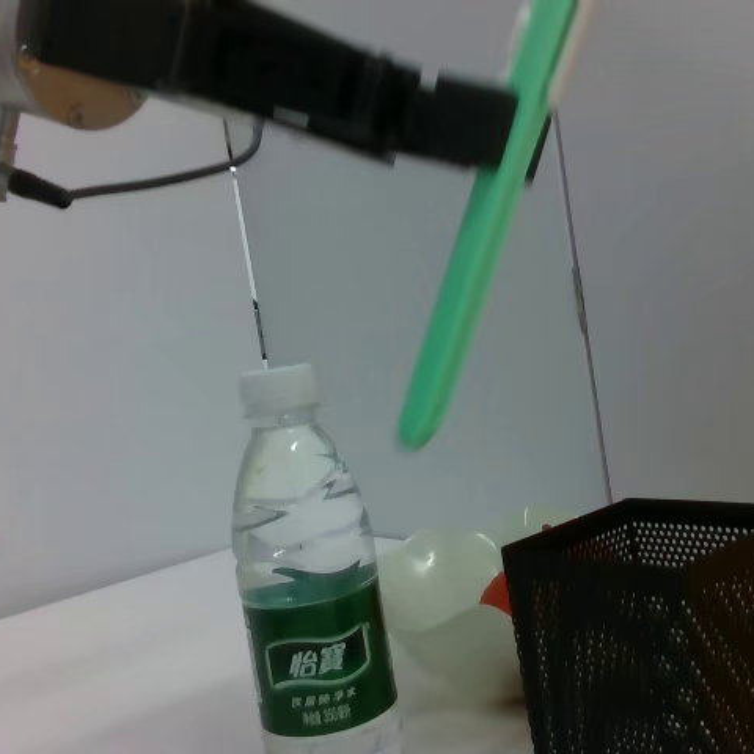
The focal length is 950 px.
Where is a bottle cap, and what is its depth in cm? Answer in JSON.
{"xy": [270, 391], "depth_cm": 39.4}
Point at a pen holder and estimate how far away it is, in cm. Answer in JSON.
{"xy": [668, 619], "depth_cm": 26.7}
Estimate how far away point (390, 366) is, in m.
0.833
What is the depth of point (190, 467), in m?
0.917
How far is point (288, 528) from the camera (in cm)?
38.9
